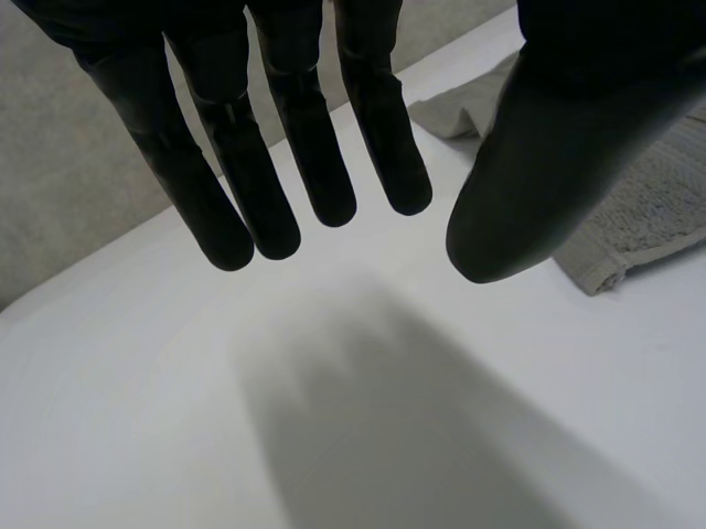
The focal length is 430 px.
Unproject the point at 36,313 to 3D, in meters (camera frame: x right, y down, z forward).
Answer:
(-0.392, 0.056, 0.531)

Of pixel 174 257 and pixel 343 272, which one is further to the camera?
pixel 174 257

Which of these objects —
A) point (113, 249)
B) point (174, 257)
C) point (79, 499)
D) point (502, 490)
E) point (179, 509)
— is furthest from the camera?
point (113, 249)

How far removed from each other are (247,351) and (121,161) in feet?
1.638

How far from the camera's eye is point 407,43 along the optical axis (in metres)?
0.766

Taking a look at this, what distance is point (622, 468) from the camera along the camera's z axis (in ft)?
0.541

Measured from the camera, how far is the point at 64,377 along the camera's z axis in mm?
353

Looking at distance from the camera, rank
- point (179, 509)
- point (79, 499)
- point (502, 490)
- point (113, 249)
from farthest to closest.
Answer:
point (113, 249) > point (79, 499) > point (179, 509) > point (502, 490)

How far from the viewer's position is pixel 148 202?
2.232 ft

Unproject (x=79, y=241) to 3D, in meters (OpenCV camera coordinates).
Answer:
(-0.421, -0.041, 0.661)

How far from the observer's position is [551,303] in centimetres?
23.3

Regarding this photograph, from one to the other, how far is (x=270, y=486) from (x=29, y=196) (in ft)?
2.043

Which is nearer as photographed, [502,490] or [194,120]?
[502,490]

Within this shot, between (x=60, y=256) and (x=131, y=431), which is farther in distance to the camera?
(x=60, y=256)

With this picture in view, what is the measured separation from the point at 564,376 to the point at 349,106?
0.613m

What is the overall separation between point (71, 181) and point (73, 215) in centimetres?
5.1

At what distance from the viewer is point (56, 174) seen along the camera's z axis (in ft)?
2.033

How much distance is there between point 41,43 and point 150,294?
421mm

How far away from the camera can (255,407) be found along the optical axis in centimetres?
25.3

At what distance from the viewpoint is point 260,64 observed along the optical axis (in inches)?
26.62

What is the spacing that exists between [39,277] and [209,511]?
60.8cm

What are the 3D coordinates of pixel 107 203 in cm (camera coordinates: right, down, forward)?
(-37.7, -9.9, 65.8)

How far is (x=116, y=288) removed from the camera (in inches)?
18.33
